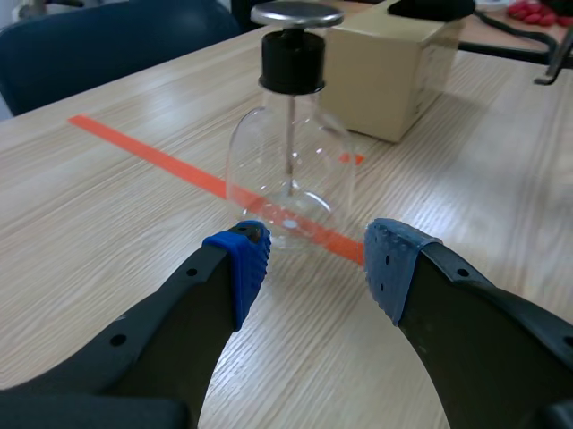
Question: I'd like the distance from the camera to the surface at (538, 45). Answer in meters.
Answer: 0.614 m.

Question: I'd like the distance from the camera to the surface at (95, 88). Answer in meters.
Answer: 0.494 m.

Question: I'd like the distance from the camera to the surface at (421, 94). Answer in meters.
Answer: 0.378 m.

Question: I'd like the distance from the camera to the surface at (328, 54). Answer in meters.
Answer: 0.362 m.

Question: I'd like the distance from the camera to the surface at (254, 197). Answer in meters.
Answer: 0.227 m.

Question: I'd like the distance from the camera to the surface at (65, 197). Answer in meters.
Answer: 0.313 m.

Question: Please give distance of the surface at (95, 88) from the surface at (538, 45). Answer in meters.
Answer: 0.735 m.

